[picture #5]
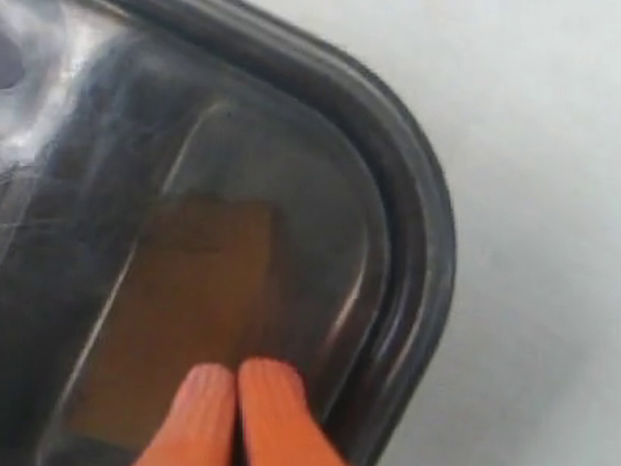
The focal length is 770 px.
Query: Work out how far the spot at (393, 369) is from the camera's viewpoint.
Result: ~13.4 cm.
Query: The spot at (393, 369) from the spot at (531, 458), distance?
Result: ~7.9 cm.
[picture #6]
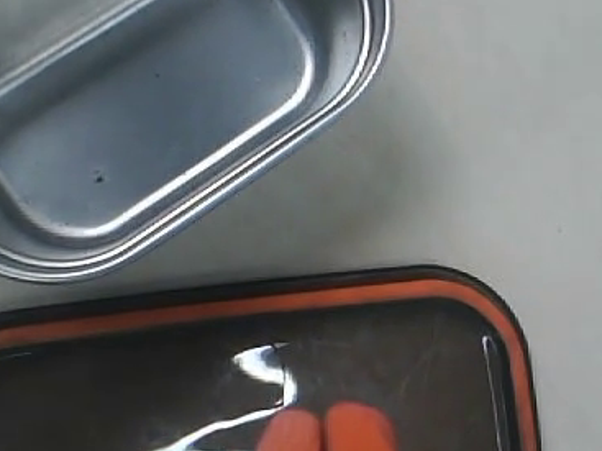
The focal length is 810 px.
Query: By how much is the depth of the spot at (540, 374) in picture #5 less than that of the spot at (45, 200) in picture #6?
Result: 9.8 cm.
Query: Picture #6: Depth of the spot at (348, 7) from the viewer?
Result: ~26.8 cm.
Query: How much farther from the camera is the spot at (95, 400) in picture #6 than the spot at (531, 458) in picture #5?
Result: 9.1 cm.
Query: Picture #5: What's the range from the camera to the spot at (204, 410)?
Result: ~9.7 cm.
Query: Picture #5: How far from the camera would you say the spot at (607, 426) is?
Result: ~19.1 cm.
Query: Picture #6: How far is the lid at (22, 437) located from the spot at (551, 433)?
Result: ~19.7 cm.
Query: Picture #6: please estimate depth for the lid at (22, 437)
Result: ~28.2 cm.
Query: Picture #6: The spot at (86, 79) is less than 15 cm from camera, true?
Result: Nope.
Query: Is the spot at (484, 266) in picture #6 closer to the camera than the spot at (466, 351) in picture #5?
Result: Nope.
